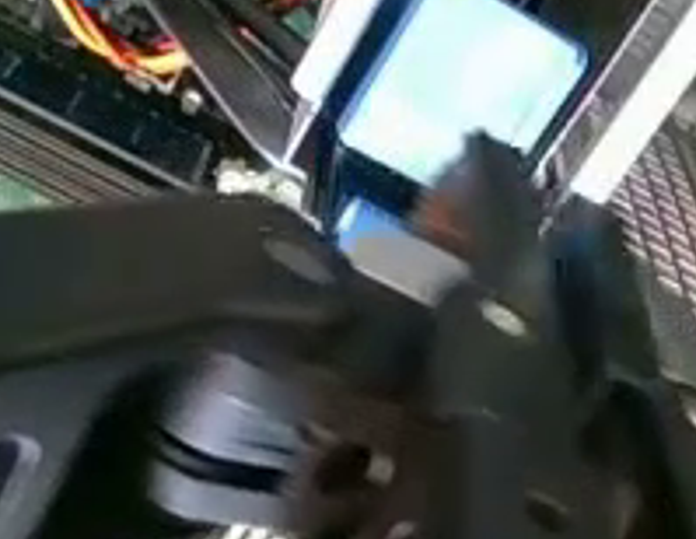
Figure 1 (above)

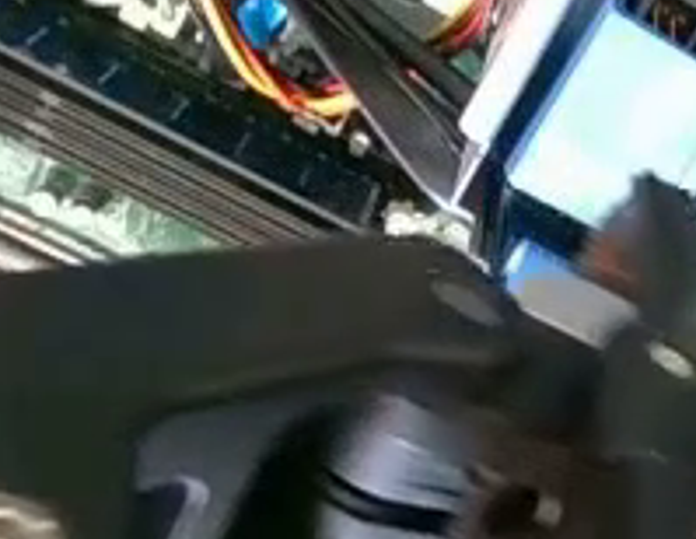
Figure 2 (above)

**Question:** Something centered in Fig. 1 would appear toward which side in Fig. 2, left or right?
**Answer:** right

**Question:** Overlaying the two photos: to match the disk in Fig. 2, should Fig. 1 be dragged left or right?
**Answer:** right

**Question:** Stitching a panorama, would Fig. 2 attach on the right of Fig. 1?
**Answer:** no

